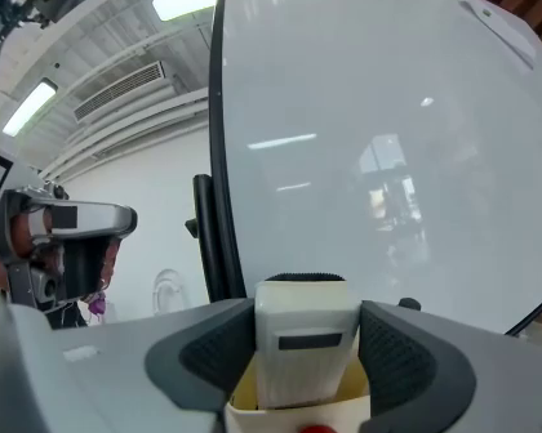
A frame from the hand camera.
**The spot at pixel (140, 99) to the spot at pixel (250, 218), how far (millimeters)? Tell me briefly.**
Somewhere around 2396 mm.

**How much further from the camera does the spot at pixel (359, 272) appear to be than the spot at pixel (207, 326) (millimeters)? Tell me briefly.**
123 mm behind.

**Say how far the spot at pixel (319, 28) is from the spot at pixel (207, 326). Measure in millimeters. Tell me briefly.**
Estimated: 396 mm.

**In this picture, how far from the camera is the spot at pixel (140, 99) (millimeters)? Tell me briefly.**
Roughly 1735 mm from the viewpoint.

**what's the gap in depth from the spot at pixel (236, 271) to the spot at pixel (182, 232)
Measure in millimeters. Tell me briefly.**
Roughly 1900 mm farther from the camera.

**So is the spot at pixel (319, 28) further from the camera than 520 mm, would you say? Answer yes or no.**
No

